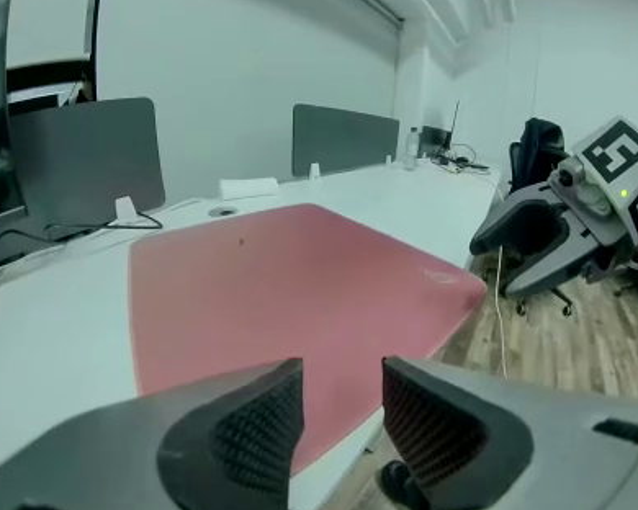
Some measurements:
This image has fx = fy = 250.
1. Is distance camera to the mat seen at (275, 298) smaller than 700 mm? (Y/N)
Y
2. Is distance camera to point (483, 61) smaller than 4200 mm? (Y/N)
Y
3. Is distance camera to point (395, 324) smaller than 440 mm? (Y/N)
Y
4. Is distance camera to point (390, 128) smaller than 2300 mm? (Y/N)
Y
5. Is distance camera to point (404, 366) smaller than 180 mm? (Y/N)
Y
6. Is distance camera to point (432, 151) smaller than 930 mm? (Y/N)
N
